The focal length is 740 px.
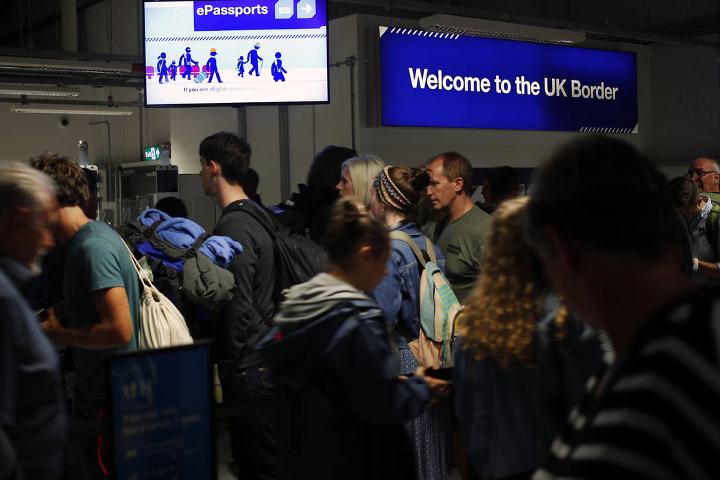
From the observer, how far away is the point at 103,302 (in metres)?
2.38

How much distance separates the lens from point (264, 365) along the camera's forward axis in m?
3.03

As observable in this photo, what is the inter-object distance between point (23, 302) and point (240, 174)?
6.38 ft

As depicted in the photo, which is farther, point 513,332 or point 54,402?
point 513,332

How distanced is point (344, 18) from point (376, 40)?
1.83 feet

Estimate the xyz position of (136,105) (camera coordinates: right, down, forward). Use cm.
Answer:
(-535, -322, 1766)

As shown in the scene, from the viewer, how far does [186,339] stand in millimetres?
2680

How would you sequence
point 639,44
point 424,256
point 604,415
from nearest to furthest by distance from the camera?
point 604,415, point 424,256, point 639,44

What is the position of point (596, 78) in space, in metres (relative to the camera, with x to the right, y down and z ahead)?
(3.27, -2.24, 10.23)

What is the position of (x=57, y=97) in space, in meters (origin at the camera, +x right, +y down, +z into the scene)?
(-7.51, -3.56, 18.38)

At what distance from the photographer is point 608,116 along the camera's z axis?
10.4 m

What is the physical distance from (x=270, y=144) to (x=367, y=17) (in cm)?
205

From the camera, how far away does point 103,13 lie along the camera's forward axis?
17.1 metres

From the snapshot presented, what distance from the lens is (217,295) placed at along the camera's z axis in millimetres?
2840

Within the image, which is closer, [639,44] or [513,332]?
[513,332]

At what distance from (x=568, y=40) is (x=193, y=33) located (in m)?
4.52

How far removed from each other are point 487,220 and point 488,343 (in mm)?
1956

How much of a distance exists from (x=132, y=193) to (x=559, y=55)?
12.1 m

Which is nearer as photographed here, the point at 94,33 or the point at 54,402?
the point at 54,402

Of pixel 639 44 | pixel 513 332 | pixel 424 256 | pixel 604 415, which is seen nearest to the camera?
pixel 604 415

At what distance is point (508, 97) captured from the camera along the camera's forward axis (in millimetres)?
9336

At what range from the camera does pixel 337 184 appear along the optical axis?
3562mm

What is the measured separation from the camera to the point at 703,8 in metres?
11.5
